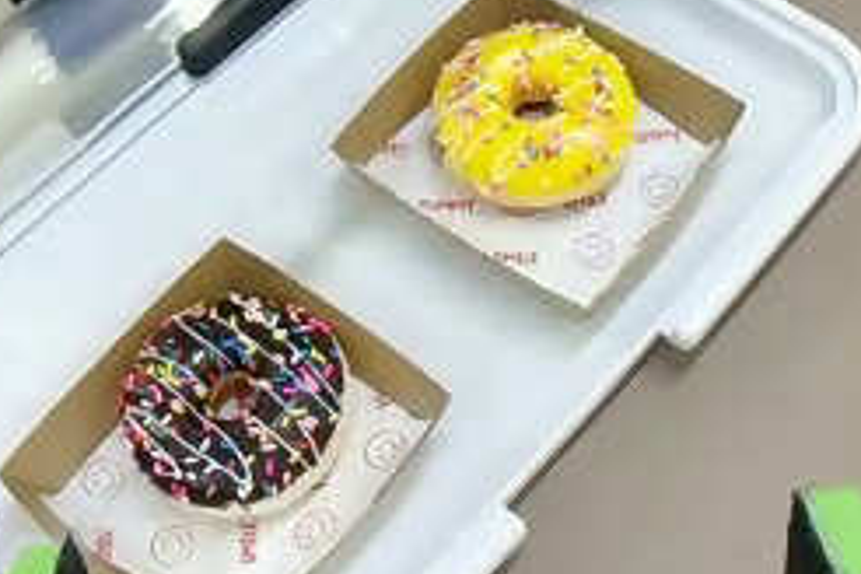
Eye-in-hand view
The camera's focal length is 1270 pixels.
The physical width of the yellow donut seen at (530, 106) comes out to 9.0 cm.
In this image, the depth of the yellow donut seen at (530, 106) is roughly 59.3 cm.
